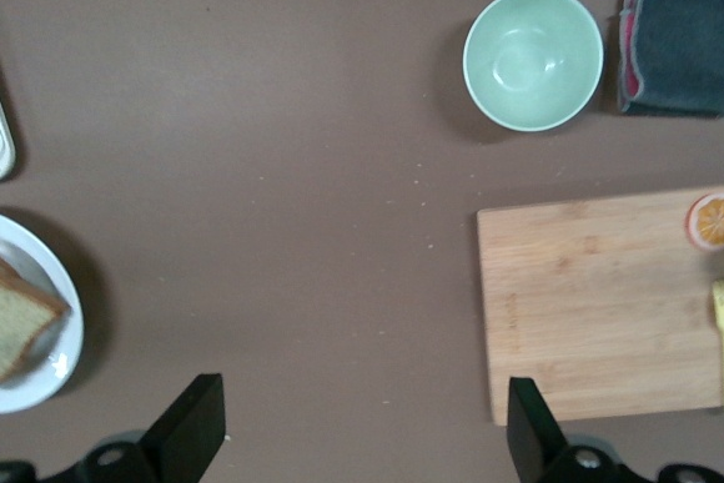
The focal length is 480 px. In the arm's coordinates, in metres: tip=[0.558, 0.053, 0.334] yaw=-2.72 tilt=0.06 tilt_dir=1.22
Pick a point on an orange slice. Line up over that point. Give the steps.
Orange slice: pixel (717, 216)
Going straight down, the gripper lands at: (401, 220)
Offset right in the image ≈ 0.308 m
Offset up in the image ≈ 0.003 m
Image right, in the arm's axes = (cos(yaw), sin(yaw)) = (cos(-2.72), sin(-2.72)) = (-0.912, -0.409)
Image up, in the arm's axes = (-sin(yaw), cos(yaw)) = (0.409, -0.912)
Move = offset right × image right + offset up × image up = 0.308 × (-0.912, -0.409) + 0.003 × (0.409, -0.912) = (-0.280, -0.129) m
Target = tip + move = (0.558, 0.053) + (-0.280, -0.129) = (0.278, -0.076) m
Distance to move = √((-0.280)² + (-0.129)²) = 0.308 m
Lined up before the move (within 0.02 m)? 0.308 ≥ 0.02, so no
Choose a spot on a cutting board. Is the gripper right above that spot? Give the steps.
Cutting board: pixel (597, 301)
Going straight down, the gripper lands at: (401, 220)
Offset right in the image ≈ 0.198 m
Offset up in the image ≈ -0.084 m
Image right, in the arm's axes = (cos(yaw), sin(yaw)) = (cos(-2.72), sin(-2.72)) = (-0.912, -0.409)
Image up, in the arm's axes = (-sin(yaw), cos(yaw)) = (0.409, -0.912)
Move = offset right × image right + offset up × image up = 0.198 × (-0.912, -0.409) + (-0.084) × (0.409, -0.912) = (-0.215, -0.004) m
Target = tip + move = (0.558, 0.053) + (-0.215, -0.004) = (0.343, 0.049) m
Distance to move = √((-0.215)² + (-0.004)²) = 0.215 m
Lined up (within 0.02 m)? 0.215 ≥ 0.02, so no
